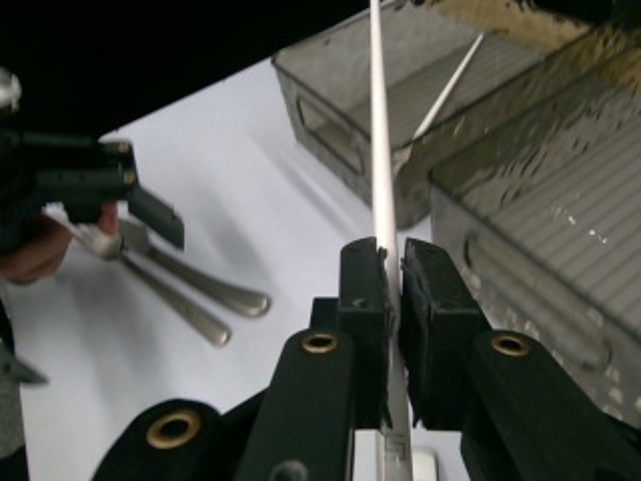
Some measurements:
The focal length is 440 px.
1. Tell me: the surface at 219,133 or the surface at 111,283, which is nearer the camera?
the surface at 111,283
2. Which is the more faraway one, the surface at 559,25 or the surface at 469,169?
the surface at 559,25
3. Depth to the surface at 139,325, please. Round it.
~30 cm
